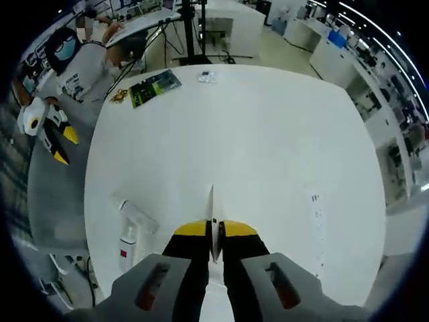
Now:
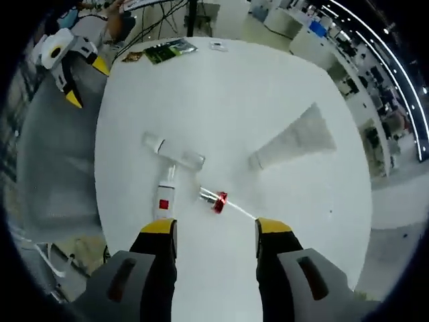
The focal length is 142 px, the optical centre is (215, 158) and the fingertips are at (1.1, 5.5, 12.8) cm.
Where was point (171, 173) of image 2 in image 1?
[130, 231]
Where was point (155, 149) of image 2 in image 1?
[119, 209]
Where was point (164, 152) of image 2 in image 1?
[125, 213]
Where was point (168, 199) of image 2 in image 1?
[126, 251]
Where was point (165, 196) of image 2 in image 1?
[124, 248]
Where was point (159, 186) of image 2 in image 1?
[121, 239]
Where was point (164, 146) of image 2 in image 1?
[125, 207]
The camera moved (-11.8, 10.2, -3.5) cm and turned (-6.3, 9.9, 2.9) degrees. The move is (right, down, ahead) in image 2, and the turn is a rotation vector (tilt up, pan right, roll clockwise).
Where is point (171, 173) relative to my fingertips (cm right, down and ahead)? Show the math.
Same point in image 1: (130, 231)
Lens distortion: too large to triangulate
Estimated depth ≈ 23.2 cm
Right of the camera ≈ -7.4 cm
Down from the camera ≈ 2.5 cm
Offset = (right, down, depth) - fingertips = (-7.4, 2.5, 23.2) - (1.1, 5.5, 12.8) = (-8.5, -3.0, 10.4) cm
Between the fingers? no
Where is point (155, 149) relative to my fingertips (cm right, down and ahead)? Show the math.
Same point in image 1: (119, 209)
Lens distortion: too large to triangulate
Estimated depth ≈ 23.2 cm
Right of the camera ≈ -10.5 cm
Down from the camera ≈ -1.5 cm
Offset = (right, down, depth) - fingertips = (-10.5, -1.5, 23.2) - (1.1, 5.5, 12.8) = (-11.6, -7.0, 10.4) cm
Between the fingers? no
